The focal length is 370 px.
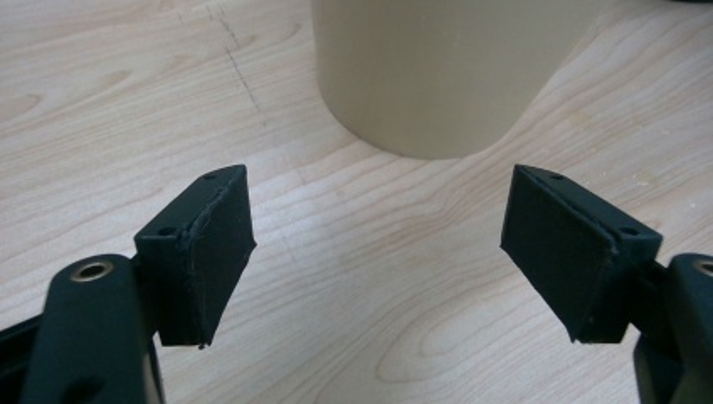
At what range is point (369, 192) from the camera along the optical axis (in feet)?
0.643

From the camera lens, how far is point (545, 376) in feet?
0.520

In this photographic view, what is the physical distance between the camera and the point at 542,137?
0.733 ft

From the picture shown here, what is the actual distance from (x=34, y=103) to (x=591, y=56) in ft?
1.202

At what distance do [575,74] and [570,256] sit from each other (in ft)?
0.792

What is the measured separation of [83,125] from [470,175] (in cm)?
22.1

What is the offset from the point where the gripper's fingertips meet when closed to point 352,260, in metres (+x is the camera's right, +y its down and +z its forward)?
(-0.007, 0.033, 0.070)

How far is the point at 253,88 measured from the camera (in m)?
0.227

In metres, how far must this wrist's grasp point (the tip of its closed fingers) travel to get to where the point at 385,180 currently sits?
0.093

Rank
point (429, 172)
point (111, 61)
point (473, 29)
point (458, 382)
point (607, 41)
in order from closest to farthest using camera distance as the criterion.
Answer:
1. point (473, 29)
2. point (458, 382)
3. point (429, 172)
4. point (111, 61)
5. point (607, 41)

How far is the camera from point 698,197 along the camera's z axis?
0.209m

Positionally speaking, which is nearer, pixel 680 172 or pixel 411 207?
pixel 411 207

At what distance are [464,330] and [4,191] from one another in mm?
236

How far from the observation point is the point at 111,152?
0.649ft

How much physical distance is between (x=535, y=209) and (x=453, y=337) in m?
0.106

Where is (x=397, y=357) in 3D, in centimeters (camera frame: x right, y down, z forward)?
(1.8, 6.7, 15.8)

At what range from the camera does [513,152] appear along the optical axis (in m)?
0.216

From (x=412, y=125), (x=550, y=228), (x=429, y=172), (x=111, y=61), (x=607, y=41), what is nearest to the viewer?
(x=550, y=228)

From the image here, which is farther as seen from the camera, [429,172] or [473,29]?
[429,172]

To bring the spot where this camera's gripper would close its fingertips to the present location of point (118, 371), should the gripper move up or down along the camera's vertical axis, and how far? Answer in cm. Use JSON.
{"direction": "down", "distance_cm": 2.8}

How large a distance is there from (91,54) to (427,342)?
26.6 cm

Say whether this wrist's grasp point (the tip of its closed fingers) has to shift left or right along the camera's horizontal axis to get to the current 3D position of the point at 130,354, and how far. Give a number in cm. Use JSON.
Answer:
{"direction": "left", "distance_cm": 3.8}

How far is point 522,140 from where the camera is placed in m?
0.221

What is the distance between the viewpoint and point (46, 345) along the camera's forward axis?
5.3 centimetres

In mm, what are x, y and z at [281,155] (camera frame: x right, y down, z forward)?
(-42, -26, 204)

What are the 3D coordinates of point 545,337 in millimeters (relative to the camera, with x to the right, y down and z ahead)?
(86, 62, 166)

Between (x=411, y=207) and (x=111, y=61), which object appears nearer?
(x=411, y=207)
